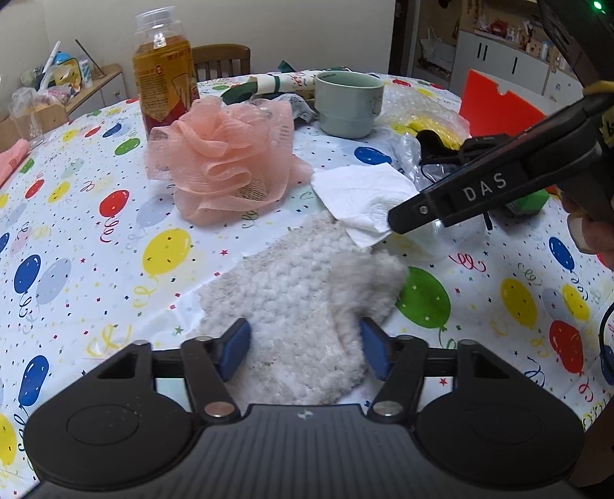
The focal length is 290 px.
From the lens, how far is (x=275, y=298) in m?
0.167

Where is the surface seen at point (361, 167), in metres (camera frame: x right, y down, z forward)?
(0.056, -0.086, 0.270)

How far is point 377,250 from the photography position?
20.8 cm

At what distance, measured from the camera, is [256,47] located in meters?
1.013

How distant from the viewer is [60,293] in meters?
0.181

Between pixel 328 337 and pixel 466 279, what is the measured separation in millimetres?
126

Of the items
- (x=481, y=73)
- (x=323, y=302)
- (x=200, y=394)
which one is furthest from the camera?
(x=481, y=73)

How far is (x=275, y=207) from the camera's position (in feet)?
0.810

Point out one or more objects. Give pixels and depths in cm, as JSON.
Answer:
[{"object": "fluffy off-white fleece cloth", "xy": [292, 284], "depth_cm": 17.2}]

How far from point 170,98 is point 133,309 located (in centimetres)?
21.0

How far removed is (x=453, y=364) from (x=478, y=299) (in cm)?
13.2

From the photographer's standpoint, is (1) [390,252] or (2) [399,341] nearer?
(2) [399,341]

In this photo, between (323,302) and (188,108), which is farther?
(188,108)

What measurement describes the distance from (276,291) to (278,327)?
0.022 m

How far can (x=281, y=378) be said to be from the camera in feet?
0.459

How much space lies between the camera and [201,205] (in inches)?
8.46

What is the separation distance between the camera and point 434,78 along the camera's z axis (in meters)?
2.292

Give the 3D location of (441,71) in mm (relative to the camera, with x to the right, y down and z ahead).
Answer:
(1372, -1848, 2204)
